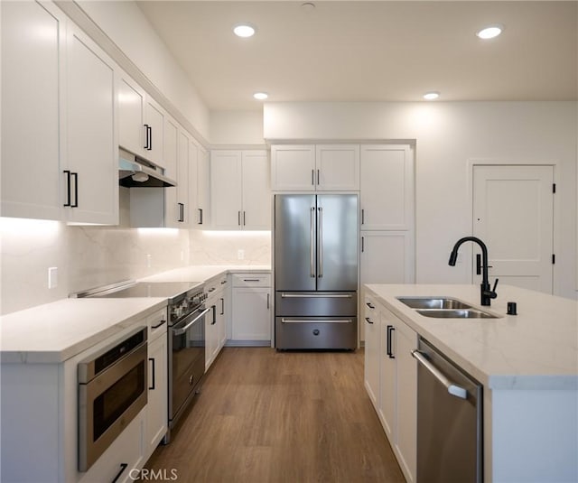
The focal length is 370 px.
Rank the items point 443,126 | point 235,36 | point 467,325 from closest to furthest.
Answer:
point 467,325 < point 235,36 < point 443,126

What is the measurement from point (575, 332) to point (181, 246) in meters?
3.80

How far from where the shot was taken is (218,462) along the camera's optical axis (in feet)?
6.97

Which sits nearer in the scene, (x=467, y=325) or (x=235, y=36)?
(x=467, y=325)

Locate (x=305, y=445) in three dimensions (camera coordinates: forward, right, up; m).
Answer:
(2.30, 0.10, -1.27)

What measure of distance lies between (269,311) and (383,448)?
2.22 meters

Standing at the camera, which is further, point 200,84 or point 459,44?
point 200,84

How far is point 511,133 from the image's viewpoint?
420cm

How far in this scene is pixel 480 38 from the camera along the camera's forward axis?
283 centimetres

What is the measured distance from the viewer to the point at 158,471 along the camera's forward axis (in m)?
2.04

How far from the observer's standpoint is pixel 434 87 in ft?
12.4

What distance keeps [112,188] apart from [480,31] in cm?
281

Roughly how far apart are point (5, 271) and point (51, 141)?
65cm

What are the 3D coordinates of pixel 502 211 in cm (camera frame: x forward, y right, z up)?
(425, 247, 34)

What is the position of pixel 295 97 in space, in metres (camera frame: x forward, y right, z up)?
(4.06, 0.07, 1.59)

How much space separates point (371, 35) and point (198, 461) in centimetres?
313

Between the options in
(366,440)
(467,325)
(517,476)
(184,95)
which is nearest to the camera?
(517,476)

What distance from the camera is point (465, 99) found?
4137 millimetres

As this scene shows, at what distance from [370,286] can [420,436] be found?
1.26 m

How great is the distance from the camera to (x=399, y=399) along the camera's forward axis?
1956mm

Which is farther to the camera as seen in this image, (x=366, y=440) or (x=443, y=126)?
(x=443, y=126)

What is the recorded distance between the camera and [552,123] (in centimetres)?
418

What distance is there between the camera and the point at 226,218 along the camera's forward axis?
14.9 ft
